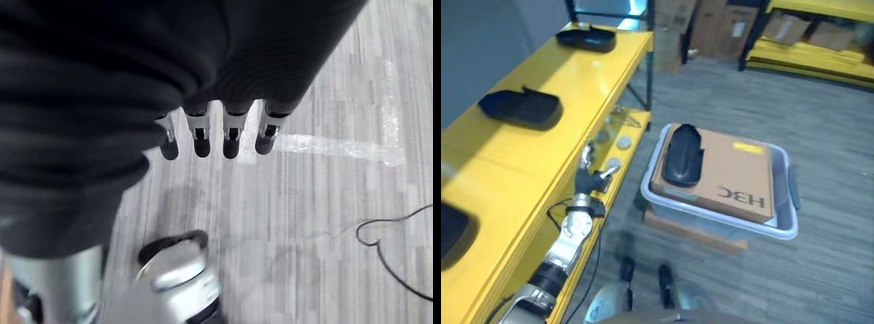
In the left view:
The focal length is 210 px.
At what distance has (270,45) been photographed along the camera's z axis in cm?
7.2

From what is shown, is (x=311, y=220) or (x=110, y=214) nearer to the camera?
(x=110, y=214)

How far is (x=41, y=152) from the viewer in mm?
71

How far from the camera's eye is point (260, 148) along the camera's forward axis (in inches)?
8.66

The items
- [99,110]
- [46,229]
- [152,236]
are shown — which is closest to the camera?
[99,110]

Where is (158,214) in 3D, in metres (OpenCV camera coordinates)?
(-0.133, 0.121, 0.606)

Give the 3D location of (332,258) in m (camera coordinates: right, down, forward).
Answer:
(0.369, 0.251, 0.622)

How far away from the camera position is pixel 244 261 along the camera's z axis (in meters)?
0.60

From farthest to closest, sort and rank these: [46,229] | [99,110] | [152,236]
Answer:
1. [152,236]
2. [46,229]
3. [99,110]

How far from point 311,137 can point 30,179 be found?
0.72 meters

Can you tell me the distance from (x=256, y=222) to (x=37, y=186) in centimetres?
60.3

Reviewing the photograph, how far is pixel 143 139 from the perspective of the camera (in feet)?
0.26

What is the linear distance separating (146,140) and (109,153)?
0.046 feet

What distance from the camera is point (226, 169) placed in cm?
64.2

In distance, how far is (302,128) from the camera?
0.67m

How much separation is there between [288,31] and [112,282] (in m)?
0.66

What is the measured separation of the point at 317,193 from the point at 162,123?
645mm

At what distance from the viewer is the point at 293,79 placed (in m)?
0.09

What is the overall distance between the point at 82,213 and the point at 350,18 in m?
0.12

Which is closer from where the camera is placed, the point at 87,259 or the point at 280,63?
the point at 280,63

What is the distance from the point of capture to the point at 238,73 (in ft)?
0.27

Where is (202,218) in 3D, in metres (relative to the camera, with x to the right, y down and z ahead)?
(-0.010, 0.132, 0.612)
